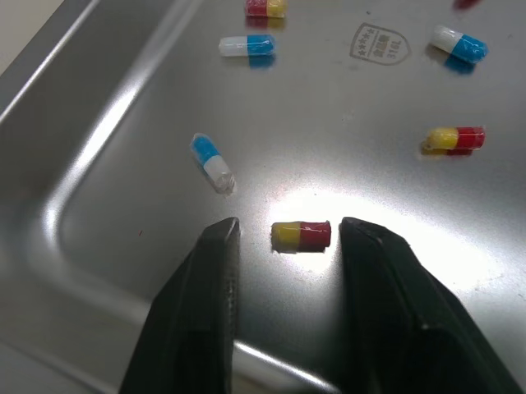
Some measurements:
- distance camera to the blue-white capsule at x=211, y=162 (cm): 11
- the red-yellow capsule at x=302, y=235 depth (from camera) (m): 0.10
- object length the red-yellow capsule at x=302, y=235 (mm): 19
